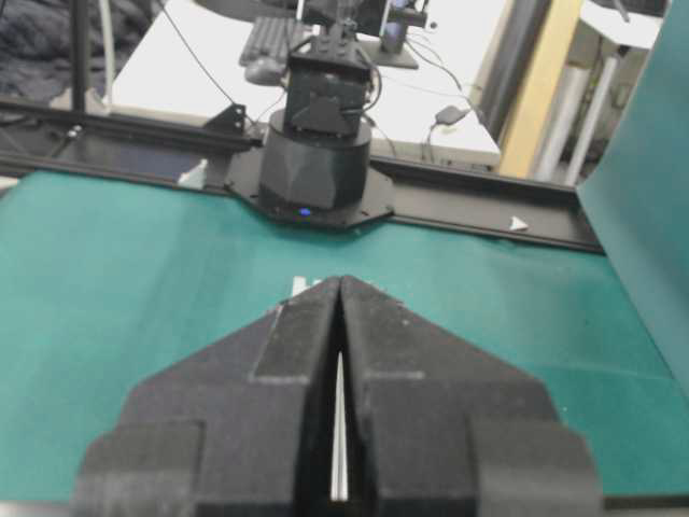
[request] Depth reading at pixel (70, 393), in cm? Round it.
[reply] Around 51cm
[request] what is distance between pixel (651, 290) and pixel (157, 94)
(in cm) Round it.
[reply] Around 76cm
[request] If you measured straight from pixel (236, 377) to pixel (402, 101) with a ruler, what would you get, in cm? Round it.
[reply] Around 122cm
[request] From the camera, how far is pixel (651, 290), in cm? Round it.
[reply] Around 71cm
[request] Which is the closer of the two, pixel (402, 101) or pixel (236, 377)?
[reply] Pixel (236, 377)
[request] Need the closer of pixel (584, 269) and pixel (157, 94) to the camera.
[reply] Pixel (584, 269)
